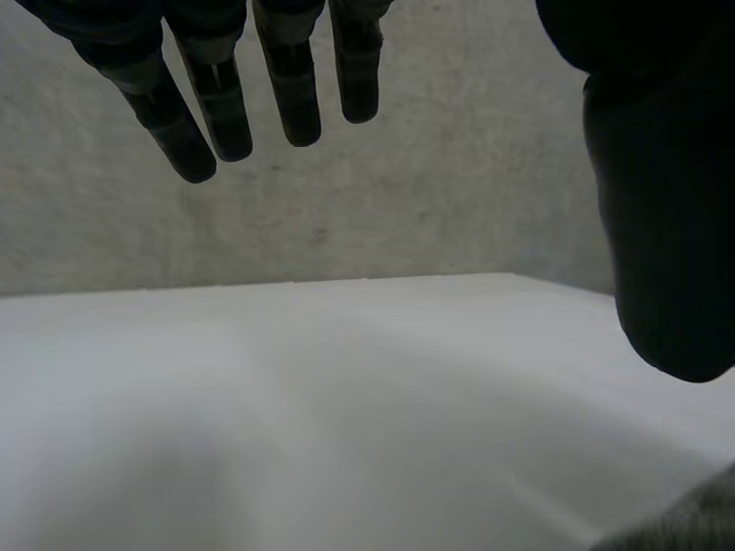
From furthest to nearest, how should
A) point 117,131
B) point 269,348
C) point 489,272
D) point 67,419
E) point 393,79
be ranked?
point 489,272, point 393,79, point 117,131, point 269,348, point 67,419

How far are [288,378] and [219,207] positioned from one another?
0.346m

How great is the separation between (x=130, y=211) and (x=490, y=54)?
2.141ft

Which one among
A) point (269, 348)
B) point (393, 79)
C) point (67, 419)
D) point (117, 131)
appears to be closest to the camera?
point (67, 419)

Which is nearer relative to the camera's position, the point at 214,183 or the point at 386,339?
the point at 386,339

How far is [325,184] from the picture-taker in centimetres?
67.7

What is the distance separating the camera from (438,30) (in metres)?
0.731

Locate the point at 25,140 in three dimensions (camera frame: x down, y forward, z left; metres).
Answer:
(-0.148, 0.474, 0.364)

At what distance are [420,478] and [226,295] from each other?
0.405 m

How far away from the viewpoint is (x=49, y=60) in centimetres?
47.2

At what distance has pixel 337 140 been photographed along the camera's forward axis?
26.50 inches

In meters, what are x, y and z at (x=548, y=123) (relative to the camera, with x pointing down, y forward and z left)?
(-0.319, 0.917, -0.367)

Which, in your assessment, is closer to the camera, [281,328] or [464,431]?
[464,431]

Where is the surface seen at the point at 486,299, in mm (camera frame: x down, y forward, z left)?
(30, 676, -176)

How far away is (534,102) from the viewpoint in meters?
0.883

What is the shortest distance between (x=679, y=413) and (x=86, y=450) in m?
0.380

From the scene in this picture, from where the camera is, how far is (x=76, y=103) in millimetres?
491

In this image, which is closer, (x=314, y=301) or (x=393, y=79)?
(x=314, y=301)

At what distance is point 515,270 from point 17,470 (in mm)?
895

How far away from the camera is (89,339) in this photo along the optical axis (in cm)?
38.0

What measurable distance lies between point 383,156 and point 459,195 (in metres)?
0.185

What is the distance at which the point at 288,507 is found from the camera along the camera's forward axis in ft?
0.645

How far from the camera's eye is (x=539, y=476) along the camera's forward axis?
0.761 feet
